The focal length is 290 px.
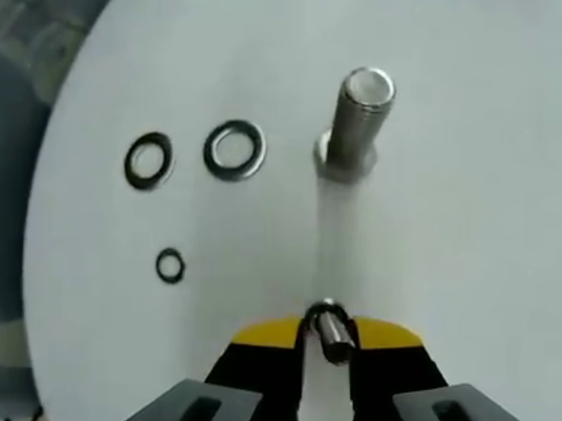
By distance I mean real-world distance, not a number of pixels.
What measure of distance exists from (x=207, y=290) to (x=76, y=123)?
16.2cm

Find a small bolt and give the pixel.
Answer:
(333, 332)

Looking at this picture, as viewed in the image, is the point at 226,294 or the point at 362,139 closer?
the point at 362,139

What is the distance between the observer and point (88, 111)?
172mm

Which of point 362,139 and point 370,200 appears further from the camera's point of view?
point 370,200

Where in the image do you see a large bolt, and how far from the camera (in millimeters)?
(360, 123), 95 millimeters

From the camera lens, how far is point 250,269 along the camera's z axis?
141mm

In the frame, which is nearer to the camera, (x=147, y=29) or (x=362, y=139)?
(x=362, y=139)

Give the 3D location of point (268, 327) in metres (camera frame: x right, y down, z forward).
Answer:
(-0.005, 0.041, 0.096)

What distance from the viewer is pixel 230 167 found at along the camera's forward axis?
151 millimetres

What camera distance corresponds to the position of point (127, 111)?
0.167 metres

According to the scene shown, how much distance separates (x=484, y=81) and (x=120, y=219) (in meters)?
0.258

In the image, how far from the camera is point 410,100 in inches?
5.98

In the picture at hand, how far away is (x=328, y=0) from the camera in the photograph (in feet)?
0.571

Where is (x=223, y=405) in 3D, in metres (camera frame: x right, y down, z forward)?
(-0.015, 0.046, 0.056)

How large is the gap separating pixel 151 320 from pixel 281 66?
0.168 m

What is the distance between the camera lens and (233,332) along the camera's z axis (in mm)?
135

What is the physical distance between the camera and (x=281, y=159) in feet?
0.494

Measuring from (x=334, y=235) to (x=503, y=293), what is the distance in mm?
109
